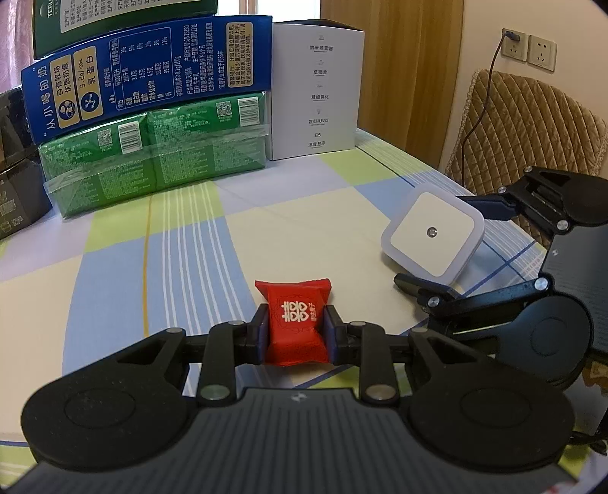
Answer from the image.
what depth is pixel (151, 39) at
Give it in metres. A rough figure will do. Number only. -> 0.19
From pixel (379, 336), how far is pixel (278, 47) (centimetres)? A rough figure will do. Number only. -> 31
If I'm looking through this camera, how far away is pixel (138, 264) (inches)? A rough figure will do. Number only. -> 8
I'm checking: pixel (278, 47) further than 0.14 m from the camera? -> yes
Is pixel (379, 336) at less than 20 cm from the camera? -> yes
